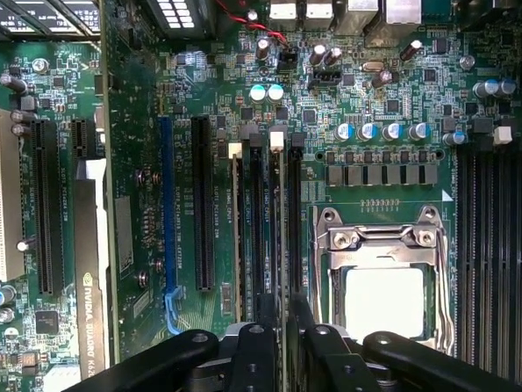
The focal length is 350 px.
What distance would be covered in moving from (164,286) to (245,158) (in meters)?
0.077

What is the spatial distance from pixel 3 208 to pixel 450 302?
0.239 meters

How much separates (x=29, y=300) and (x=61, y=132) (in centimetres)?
9.2

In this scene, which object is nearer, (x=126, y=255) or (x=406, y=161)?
(x=126, y=255)

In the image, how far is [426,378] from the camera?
0.278ft

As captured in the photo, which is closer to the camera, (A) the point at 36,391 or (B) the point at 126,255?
(B) the point at 126,255

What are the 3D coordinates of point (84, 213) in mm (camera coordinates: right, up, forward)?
(-59, -6, 115)

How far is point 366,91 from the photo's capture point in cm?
18.7

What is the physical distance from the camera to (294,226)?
0.607 feet

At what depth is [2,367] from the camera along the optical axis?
7.18 inches

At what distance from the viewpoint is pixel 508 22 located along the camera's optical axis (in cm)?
19.1

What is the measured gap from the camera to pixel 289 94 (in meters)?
0.186

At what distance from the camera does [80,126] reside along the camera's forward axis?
17.6cm

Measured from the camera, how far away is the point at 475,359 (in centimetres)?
19.3

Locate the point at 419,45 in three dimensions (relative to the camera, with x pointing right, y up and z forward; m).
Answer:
(0.080, 0.076, 0.175)

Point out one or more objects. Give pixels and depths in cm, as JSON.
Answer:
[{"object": "graphics card", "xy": [90, 275], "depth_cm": 11.5}, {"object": "processor socket", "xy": [384, 293], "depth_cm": 18.4}, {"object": "motherboard", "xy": [152, 98], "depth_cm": 16.0}, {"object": "white latch", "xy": [277, 140], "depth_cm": 16.7}]

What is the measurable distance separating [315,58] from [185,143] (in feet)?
0.266
